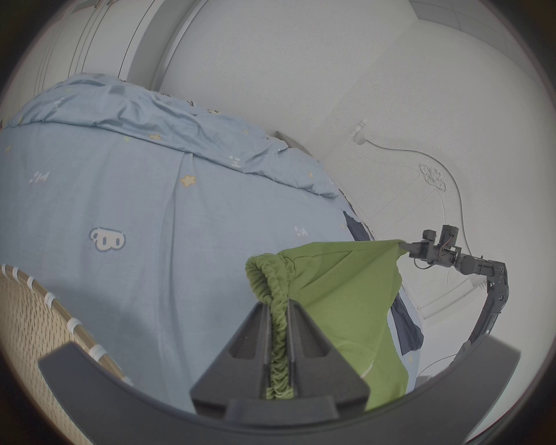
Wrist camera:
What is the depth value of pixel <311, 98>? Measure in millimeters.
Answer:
~1199 mm
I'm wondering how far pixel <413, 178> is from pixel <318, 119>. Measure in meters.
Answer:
~1.162 m
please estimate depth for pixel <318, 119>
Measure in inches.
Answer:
~55.4 in
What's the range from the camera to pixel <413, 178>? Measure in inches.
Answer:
~28.4 in
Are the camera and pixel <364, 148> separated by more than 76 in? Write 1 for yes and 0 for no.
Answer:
0
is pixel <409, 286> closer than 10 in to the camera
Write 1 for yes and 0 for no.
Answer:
0
